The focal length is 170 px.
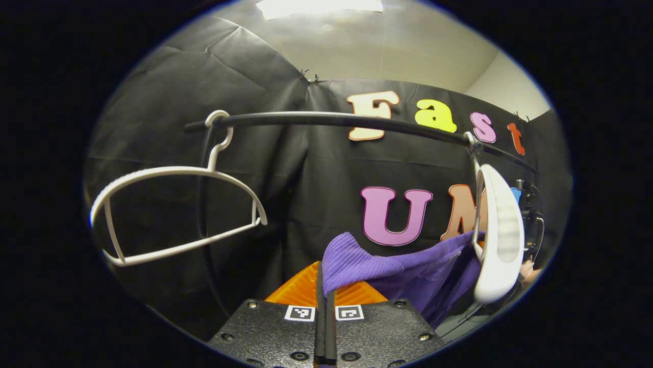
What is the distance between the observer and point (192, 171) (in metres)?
0.127

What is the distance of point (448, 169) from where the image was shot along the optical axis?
0.567 m

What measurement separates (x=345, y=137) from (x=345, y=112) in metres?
0.170

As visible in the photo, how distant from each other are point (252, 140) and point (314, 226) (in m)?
0.464

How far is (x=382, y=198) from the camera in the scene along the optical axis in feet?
2.165

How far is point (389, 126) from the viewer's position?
164 mm

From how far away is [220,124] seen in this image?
0.529 feet

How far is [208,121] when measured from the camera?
0.140 meters

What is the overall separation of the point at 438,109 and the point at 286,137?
0.782 meters

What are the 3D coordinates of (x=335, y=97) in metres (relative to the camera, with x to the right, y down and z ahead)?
(0.056, -0.570, 0.791)

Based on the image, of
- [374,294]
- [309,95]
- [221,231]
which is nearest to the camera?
[374,294]

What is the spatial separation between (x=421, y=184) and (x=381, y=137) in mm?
298

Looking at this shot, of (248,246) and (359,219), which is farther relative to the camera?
(359,219)

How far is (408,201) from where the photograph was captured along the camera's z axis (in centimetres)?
62.5

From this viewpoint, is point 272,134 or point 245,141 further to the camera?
point 272,134

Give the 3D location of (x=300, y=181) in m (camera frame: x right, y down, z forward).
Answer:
(-0.110, -0.030, 0.708)

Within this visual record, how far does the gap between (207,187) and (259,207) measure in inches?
6.20

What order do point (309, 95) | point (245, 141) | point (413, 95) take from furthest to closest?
point (309, 95)
point (413, 95)
point (245, 141)

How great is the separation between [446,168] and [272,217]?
763 mm

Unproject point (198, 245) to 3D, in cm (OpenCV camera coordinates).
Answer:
(-15.2, 7.9, 13.9)

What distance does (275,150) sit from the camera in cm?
56.6

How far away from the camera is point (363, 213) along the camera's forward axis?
0.673 meters

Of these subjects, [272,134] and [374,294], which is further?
[272,134]
